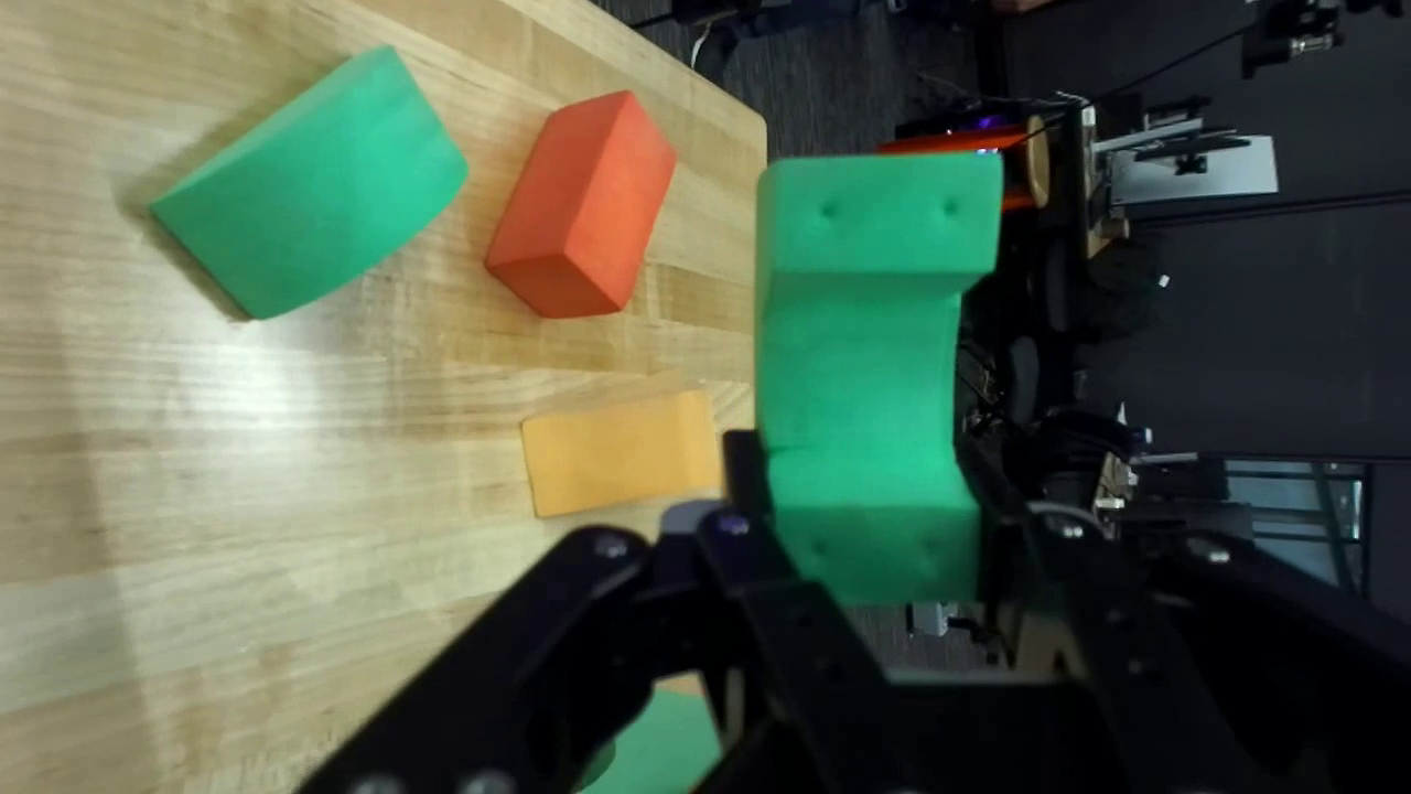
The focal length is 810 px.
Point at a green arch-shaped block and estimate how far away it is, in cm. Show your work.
Pixel: (865, 353)
Opposite edges: (873, 606), (880, 156)
Apparent span = sqrt((880 - 873)^2 + (606 - 156)^2) = 450 px
Physical span: about 7.9 cm
Depth = focal length * physical span / apparent span = 810 * 7.9 / 450 = 14.2 cm
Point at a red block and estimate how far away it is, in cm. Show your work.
Pixel: (583, 210)
Opposite edges: (545, 316), (621, 92)
Apparent span = sqrt((621 - 545)^2 + (316 - 92)^2) = 237 px
Physical span: about 8.4 cm
Depth = focal length * physical span / apparent span = 810 * 8.4 / 237 = 28.7 cm
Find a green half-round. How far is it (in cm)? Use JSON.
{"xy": [314, 188], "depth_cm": 19.1}
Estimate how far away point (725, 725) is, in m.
0.110
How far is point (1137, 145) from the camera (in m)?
3.407
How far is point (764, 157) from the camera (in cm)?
45.8
